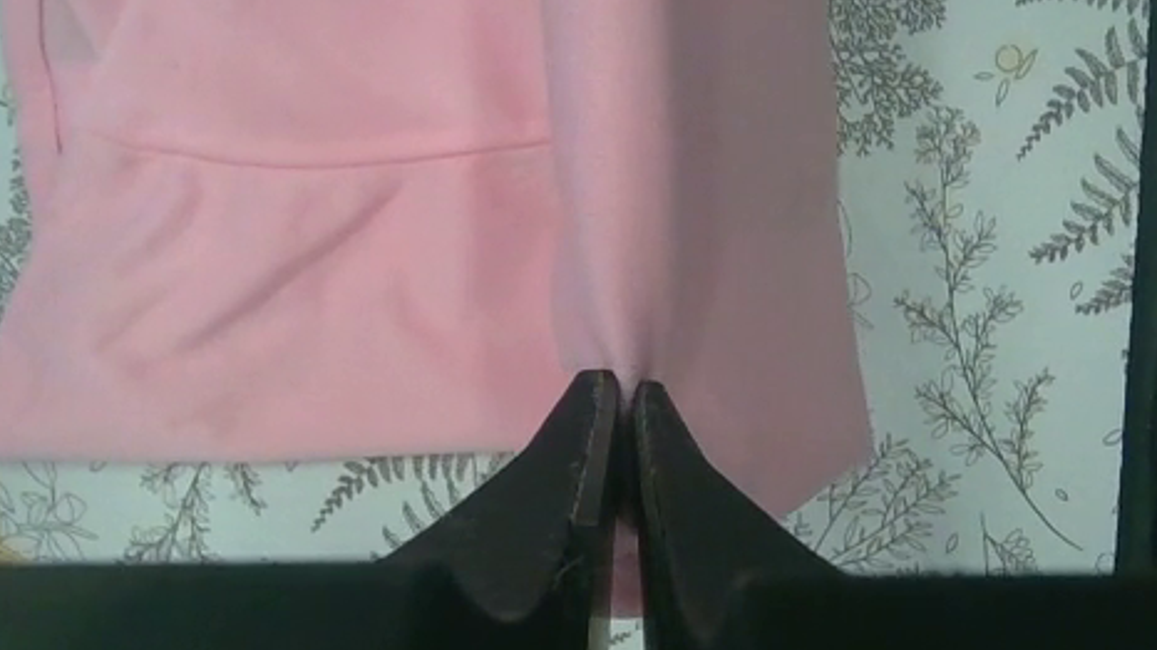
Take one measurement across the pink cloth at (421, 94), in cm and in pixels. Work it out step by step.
Physical size ≈ 23.8 cm
Opposite edges: (18, 94), (832, 94)
Size in pixels = 832 - 18 = 814 px
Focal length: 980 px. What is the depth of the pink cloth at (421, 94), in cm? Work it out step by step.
Depth = focal length · physical size / size in pixels = 980 · 23.8 / 814 = 28.7 cm
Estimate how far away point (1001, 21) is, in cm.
27.2
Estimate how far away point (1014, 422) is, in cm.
27.4
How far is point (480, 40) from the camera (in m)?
0.280
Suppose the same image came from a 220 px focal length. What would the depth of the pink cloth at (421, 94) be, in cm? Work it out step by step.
Depth = focal length · physical size / size in pixels = 220 · 23.8 / 814 = 6.4 cm
